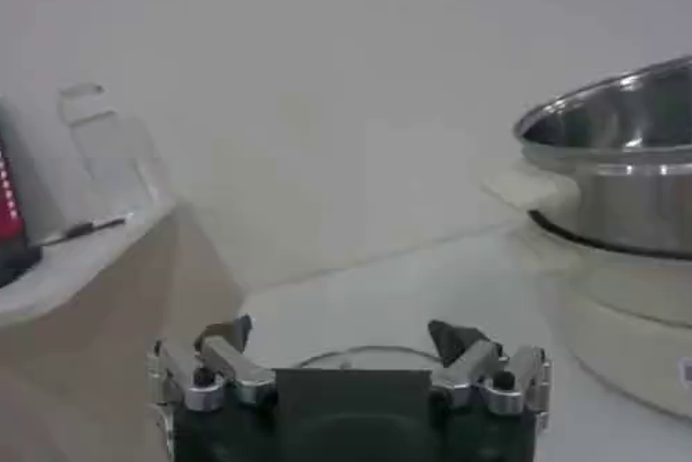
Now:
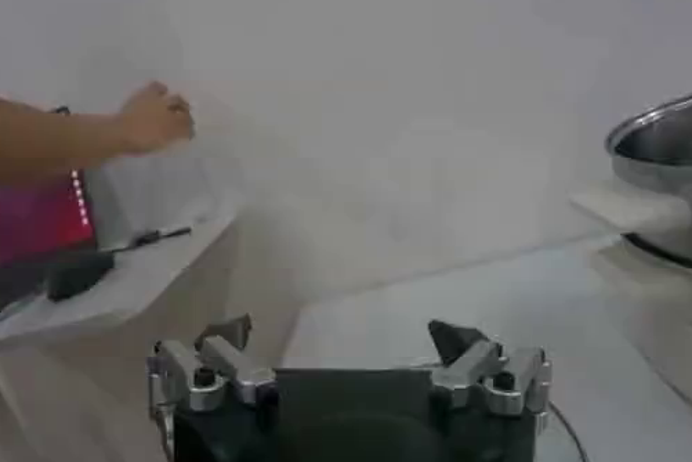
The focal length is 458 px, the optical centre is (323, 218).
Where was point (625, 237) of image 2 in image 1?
[530, 216]
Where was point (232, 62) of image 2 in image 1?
[165, 49]
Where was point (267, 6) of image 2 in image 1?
out of view
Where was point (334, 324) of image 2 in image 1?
[273, 312]
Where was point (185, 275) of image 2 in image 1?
[123, 268]
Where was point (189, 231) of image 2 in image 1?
[123, 222]
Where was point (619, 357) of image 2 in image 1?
[533, 332]
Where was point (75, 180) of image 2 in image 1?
[0, 171]
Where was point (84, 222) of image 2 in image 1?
[13, 215]
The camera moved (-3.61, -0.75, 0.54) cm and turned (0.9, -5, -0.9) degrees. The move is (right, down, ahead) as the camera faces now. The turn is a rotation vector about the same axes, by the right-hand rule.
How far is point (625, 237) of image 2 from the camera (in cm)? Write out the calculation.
Same point in image 1: (530, 216)
Lens distortion: small
Corrected for the turn = (530, 216) rotated by (-0.9, 5, 0.9) degrees = (580, 227)
Disparity in x = 580 - 625 = -45 px
Pixels from centre = 580 - 323 = 257 px
Depth = (focal length · move right - pixels from centre · move ahead) / disparity = (458 · (-3.61) - 257 · 0.54) / (-45) = (-1653.38 - 138.78) / (-45) = -1792.16 / (-45) = 39.8 cm
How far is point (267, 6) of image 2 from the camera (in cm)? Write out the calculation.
Same point in image 1: out of view, so can't triangulate
Depth ≈ 69.8 cm
